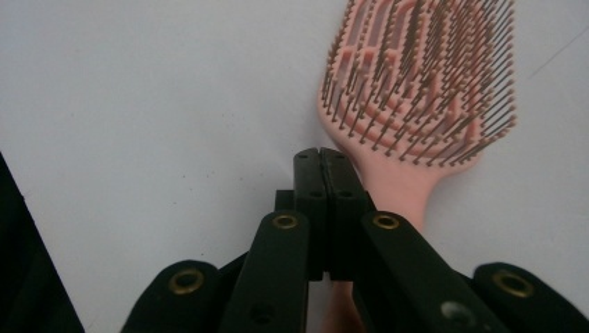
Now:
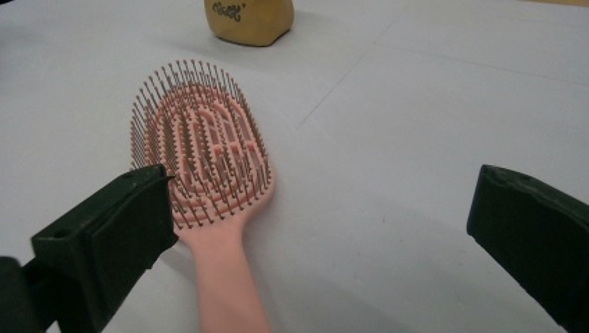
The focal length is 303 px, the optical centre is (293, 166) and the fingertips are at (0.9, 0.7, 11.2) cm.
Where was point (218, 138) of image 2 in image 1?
[442, 60]
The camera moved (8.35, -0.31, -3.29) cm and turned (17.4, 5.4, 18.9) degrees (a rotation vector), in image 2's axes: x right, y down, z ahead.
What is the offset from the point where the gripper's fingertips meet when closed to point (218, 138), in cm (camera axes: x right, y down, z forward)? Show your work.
Match in image 1: (442, 60)
Lens distortion: small
Without the rotation = (442, 60) rotated by (-17.4, -5.4, -18.9) degrees = (376, 124)
Shift in x = 376 - 218 = 158 px
Pixels from centre = 376 - 293 = 83 px
Depth = (focal length * move right - pixels from centre * move ahead) / shift = (303 * 8.35 - 83 * (-3.29)) / 158 = (2530.05 - (-273.07)) / 158 = 2803.12 / 158 = 17.7 cm
Right of the camera = (x - centre x) * depth / focal length = (218 - 293) * 17.7 / 303 = -4.4 cm
Down from the camera = (y - centre y) * depth / focal length = (138 - 166) * 17.7 / 303 = -1.6 cm
From the fingertips = (right, down, depth) - fingertips = (-4.4, -1.6, 17.7) - (0.9, 0.7, 11.2) = (-5.3, -2.3, 6.5) cm
Between the fingers? no
